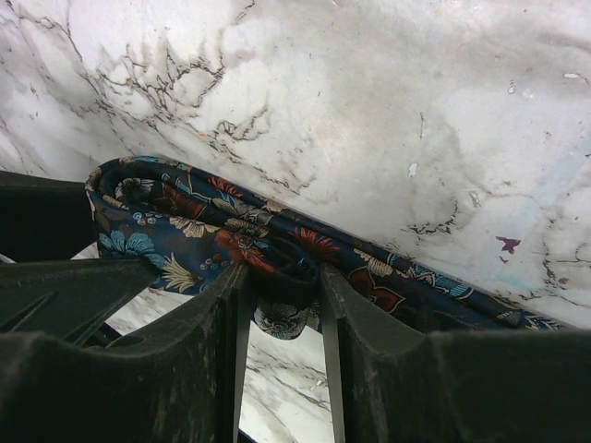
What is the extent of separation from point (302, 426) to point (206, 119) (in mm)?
179

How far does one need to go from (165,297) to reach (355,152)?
162 millimetres

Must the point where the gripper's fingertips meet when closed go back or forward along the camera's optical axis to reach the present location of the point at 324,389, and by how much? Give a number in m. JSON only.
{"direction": "forward", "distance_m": 0.039}

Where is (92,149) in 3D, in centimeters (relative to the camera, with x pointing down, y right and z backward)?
(-4.2, -11.7, -20.4)

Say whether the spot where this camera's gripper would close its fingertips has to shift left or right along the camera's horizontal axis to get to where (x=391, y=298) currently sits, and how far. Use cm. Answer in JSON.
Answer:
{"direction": "right", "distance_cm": 4.0}

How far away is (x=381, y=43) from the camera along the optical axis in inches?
4.31

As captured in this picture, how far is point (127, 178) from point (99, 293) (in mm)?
52

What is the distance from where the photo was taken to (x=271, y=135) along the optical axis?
142 millimetres

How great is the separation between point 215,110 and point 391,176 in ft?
0.255

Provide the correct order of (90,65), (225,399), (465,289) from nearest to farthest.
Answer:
(225,399)
(465,289)
(90,65)

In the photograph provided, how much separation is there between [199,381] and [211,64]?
118 mm

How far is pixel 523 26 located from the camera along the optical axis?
3.61 inches

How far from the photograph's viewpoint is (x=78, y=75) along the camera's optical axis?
18.4 centimetres

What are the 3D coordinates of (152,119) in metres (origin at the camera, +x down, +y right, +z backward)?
(-0.050, -0.069, -0.170)

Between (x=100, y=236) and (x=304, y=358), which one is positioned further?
(x=304, y=358)

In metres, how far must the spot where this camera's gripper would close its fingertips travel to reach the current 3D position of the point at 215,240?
0.030

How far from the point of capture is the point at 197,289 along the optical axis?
15.5 cm

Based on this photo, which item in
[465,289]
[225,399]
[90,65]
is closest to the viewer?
[225,399]

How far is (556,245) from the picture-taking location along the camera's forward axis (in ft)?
0.354

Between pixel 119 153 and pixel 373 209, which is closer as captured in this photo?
pixel 373 209

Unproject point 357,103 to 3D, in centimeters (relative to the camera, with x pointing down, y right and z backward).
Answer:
(-4.0, 2.0, -12.0)

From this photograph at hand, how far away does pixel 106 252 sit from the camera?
0.154 meters

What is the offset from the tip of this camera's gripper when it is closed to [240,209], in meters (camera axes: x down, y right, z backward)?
(-0.025, -0.019, -0.004)

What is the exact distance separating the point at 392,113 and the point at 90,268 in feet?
0.403

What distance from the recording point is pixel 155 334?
0.248ft

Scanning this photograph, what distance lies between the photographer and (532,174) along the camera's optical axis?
104mm

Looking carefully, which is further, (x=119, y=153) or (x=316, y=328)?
(x=119, y=153)
